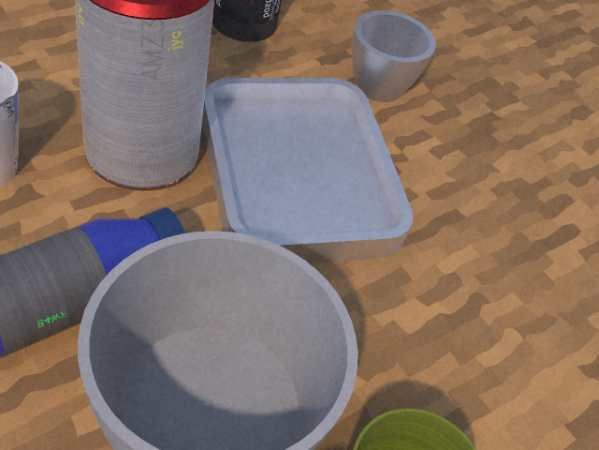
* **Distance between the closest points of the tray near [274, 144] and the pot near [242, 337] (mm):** 39
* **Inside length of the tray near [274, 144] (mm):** 124
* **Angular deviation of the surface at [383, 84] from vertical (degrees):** 16
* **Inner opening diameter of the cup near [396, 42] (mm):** 46
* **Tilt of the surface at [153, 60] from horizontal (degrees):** 90
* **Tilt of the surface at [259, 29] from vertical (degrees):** 0
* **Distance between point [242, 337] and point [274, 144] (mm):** 139
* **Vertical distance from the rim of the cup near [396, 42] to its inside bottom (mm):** 37
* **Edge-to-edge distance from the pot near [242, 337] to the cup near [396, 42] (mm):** 191
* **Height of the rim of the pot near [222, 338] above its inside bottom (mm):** 58
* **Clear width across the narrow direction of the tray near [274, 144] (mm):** 95
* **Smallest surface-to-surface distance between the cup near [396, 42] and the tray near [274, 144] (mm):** 10
